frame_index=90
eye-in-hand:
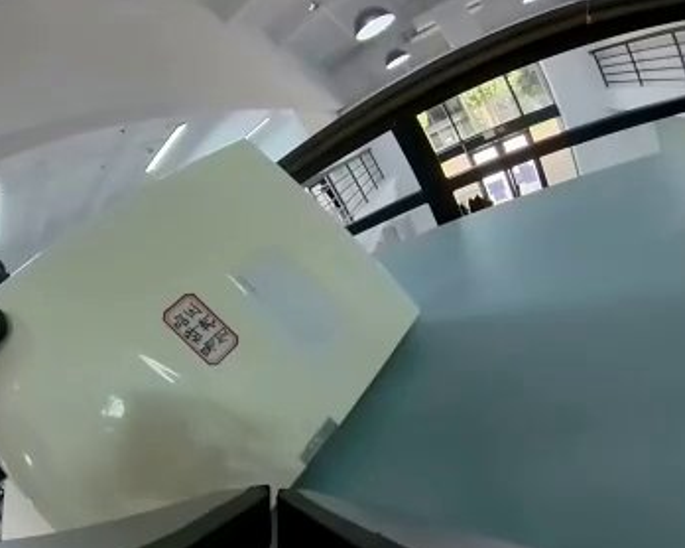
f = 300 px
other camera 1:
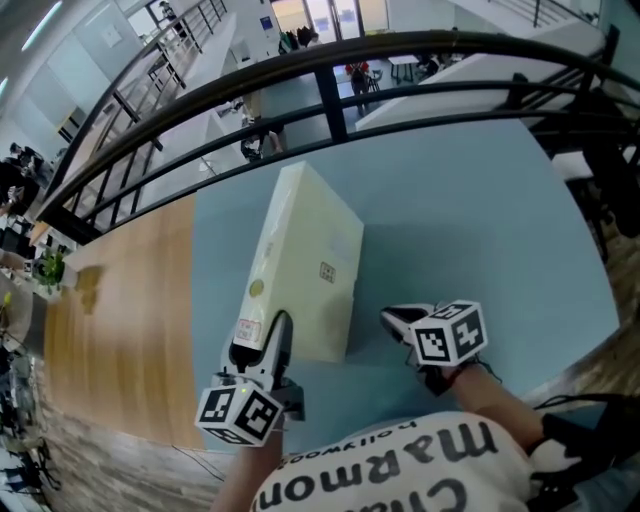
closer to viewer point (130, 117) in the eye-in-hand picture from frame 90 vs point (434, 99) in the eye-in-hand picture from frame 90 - point (434, 99) in the eye-in-hand picture from frame 90
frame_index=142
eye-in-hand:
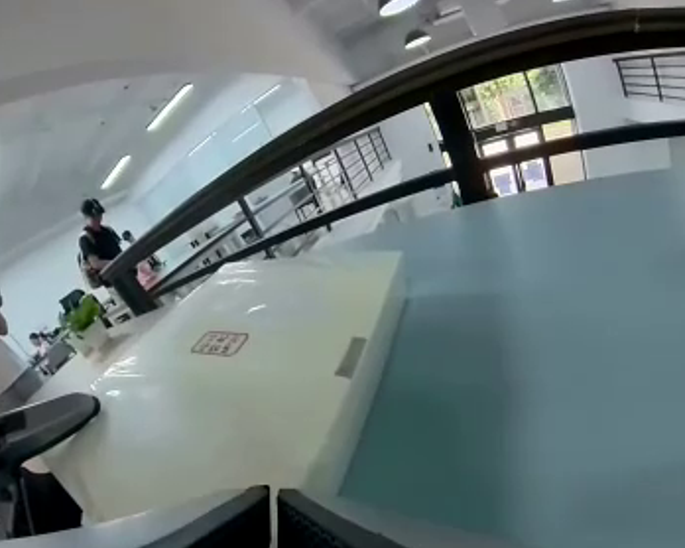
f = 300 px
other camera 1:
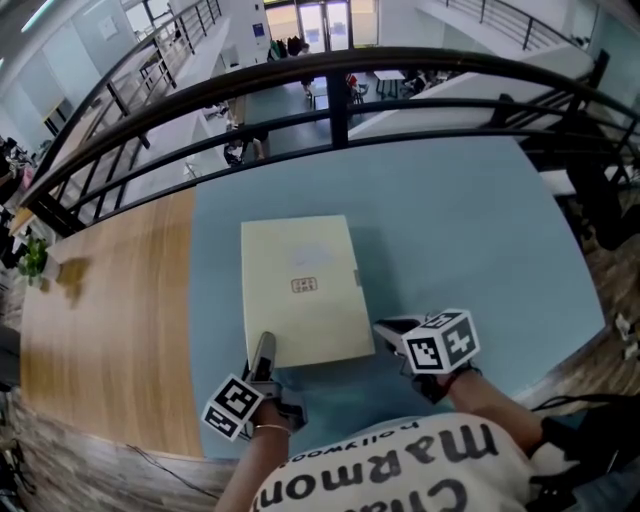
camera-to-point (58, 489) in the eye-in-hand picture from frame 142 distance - 131 mm
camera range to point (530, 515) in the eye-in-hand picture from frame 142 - 112 mm
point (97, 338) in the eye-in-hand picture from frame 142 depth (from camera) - 931 mm
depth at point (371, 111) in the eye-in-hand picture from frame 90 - 597 mm
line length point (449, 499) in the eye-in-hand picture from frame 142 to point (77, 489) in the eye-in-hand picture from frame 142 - 240 mm
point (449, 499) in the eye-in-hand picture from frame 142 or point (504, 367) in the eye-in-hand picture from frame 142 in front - point (449, 499) in the eye-in-hand picture from frame 142
